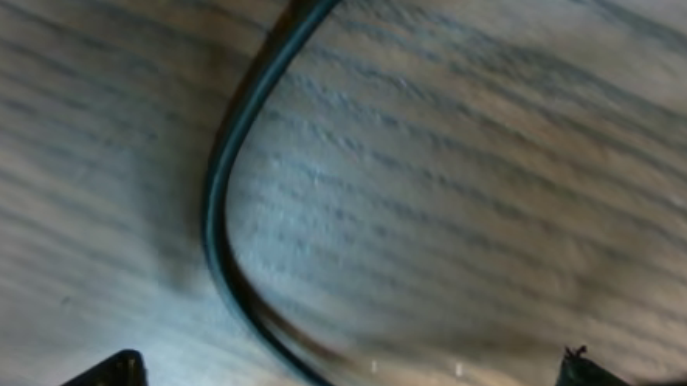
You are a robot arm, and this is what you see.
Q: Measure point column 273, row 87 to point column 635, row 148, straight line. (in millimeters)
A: From point column 273, row 87 to point column 635, row 148 it is 58 mm.
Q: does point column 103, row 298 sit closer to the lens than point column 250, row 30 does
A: no
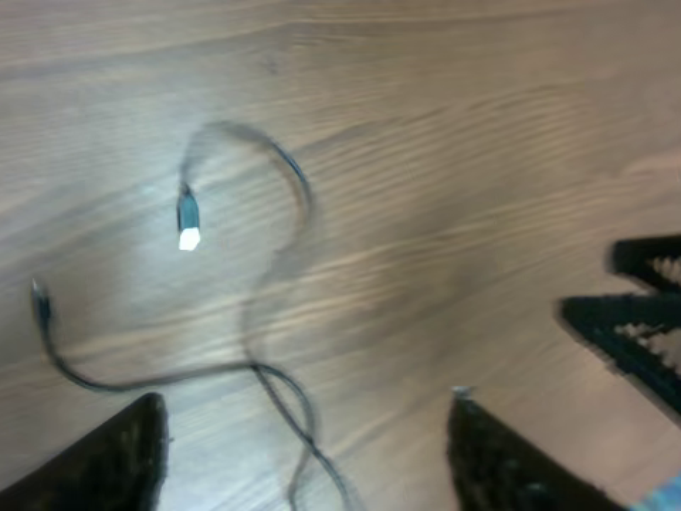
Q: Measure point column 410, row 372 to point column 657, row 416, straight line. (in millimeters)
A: From point column 410, row 372 to point column 657, row 416 it is 399 mm.
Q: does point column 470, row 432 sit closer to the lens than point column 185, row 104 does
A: yes
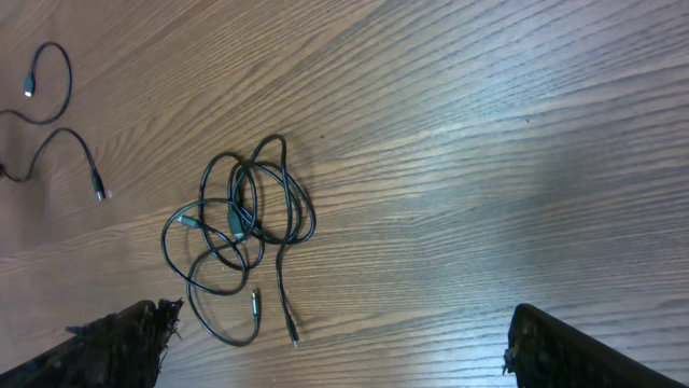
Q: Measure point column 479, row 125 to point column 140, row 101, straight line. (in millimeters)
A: From point column 479, row 125 to point column 140, row 101 it is 424 mm.
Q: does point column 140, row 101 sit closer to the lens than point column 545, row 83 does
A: no
